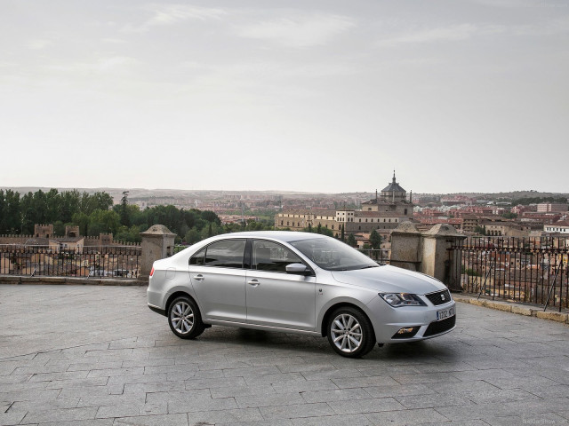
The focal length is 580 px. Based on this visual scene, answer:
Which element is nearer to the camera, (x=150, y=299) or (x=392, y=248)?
(x=150, y=299)

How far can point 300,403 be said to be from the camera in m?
4.99

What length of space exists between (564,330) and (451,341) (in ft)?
6.96

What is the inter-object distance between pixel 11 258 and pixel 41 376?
1274 cm

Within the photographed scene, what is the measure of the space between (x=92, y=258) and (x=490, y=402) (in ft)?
45.1

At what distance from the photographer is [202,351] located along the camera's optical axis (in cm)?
709

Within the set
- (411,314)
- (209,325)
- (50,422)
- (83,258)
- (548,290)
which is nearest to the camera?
(50,422)

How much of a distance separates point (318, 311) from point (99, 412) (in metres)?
2.71

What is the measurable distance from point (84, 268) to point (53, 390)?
40.5 ft

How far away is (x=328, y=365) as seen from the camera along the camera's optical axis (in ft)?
20.5

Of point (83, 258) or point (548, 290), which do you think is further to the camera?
point (83, 258)

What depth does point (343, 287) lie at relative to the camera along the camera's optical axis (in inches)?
258

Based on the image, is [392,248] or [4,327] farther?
[392,248]

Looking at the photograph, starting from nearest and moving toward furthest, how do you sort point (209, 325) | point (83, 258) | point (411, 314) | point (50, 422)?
point (50, 422)
point (411, 314)
point (209, 325)
point (83, 258)

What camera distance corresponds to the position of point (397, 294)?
640cm

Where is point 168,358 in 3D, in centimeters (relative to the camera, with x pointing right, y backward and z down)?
(-134, -671, 168)

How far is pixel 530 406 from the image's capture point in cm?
487

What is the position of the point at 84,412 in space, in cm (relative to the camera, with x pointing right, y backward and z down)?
(-168, -488, 167)

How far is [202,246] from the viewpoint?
7.80 metres

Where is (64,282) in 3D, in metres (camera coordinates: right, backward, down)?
(-5.52, -14.62, 1.75)

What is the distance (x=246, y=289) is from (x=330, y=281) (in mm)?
1154

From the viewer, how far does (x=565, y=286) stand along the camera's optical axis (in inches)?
435

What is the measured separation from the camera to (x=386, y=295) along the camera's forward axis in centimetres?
638
